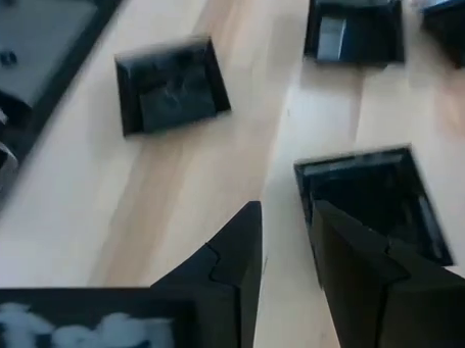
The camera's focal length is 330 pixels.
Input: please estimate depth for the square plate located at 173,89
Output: roughly 8.2 inches
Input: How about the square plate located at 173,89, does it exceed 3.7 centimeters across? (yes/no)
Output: yes
